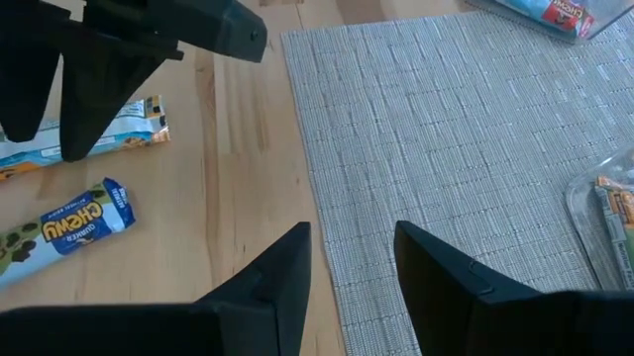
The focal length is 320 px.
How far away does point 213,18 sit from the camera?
4.67 inches

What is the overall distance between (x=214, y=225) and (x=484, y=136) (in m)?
0.22

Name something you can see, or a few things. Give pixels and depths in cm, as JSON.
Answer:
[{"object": "grey mat", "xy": [447, 129], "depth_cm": 26.5}]

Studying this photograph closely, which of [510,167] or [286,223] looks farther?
[510,167]

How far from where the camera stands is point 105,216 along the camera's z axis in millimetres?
207

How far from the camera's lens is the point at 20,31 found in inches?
5.92

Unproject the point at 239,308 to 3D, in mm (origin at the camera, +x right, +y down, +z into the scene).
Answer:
(-12, 18, 44)

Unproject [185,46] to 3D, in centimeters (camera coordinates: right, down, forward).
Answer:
(-12.1, -11.6, 28.1)

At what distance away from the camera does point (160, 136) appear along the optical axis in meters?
0.24

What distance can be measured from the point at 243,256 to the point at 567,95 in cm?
31.0

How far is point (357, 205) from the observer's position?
235 mm

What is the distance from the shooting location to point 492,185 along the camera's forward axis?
249 millimetres

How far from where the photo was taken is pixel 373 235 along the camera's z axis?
22.8 cm

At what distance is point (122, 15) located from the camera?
13.5cm

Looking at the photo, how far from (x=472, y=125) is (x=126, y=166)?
274mm

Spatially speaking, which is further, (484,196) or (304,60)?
(304,60)

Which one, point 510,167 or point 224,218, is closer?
point 224,218

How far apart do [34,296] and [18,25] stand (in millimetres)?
159
